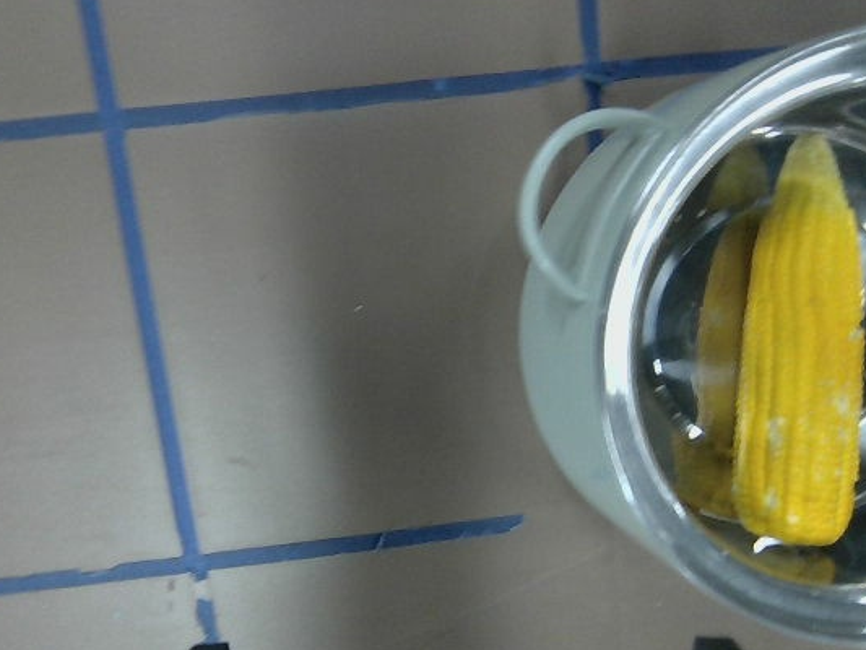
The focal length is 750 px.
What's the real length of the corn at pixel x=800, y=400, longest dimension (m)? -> 0.180 m.
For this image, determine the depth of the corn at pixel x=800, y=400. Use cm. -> 32.4 cm.
